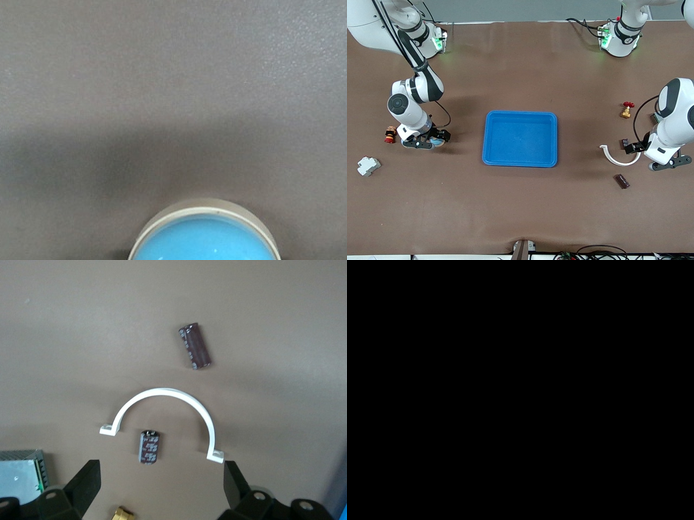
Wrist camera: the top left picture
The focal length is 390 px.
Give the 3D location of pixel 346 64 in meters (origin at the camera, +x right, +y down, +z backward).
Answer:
(0.069, -0.026, -0.150)

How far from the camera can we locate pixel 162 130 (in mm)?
161

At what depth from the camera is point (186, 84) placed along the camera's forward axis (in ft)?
0.520

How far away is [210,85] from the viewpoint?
0.157m

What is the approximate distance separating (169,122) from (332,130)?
6.6 centimetres

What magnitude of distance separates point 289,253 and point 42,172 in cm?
10.8

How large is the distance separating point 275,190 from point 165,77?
6.5 cm

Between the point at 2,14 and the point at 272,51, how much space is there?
0.110 metres

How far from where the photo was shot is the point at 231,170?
159 millimetres

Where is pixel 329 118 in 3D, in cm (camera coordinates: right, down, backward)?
(6.3, -0.4, -15.3)

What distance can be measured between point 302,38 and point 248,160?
0.174 ft

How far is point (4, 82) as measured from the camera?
0.167 meters

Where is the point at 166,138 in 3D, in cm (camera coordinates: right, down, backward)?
(-0.3, 0.4, -16.1)

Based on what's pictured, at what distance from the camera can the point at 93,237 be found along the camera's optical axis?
16.8 centimetres

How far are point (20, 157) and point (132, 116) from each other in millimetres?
50

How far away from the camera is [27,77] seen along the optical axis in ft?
0.544

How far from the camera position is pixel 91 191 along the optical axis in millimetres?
167

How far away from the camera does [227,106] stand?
6.20 inches
